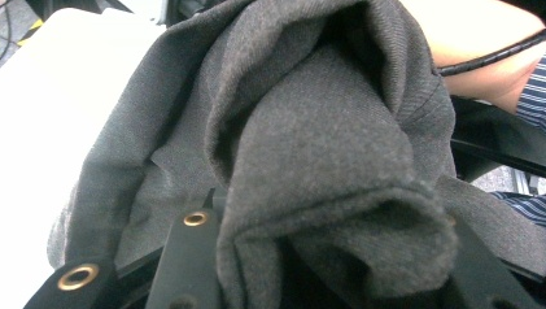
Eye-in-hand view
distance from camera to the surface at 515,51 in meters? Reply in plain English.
The camera is 0.292 m from the surface at 515,51.

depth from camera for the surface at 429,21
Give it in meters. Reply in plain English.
Roughly 0.309 m.

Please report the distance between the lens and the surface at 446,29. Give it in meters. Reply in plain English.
The camera is 0.306 m from the surface at 446,29.

